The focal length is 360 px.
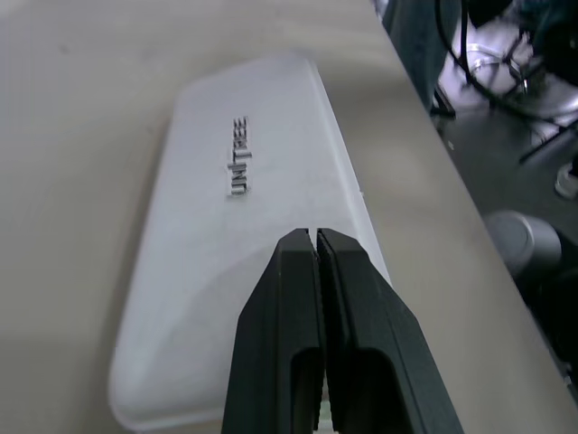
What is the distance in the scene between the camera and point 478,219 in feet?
0.711

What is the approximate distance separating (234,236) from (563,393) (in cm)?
15.1

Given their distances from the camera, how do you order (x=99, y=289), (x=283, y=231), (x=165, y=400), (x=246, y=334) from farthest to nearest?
(x=99, y=289)
(x=283, y=231)
(x=165, y=400)
(x=246, y=334)

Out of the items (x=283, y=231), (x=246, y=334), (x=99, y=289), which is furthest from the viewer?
(x=99, y=289)

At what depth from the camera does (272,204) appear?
0.121 meters

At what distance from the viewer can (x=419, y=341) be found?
0.064m

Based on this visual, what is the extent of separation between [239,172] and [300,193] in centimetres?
2.9

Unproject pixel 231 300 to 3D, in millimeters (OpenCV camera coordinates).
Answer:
(-16, 23, 100)

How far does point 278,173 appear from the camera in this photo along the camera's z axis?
0.430ft

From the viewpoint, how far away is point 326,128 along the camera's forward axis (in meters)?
0.143

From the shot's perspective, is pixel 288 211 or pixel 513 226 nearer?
pixel 288 211

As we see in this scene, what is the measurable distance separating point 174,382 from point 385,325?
0.055 meters

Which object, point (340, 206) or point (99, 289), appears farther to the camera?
point (99, 289)

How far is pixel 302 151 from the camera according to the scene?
13.6 cm

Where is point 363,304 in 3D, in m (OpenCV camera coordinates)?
(0.014, 0.016, 0.067)

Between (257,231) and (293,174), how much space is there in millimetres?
28

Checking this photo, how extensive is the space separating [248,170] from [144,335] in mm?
68

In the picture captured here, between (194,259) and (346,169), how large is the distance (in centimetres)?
6.0

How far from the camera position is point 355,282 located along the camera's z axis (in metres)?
0.070

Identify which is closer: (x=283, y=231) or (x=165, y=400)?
(x=165, y=400)

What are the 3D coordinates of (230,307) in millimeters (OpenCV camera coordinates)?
(-16, 24, 98)

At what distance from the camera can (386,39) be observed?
15.95 inches

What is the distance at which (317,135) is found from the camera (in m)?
0.141
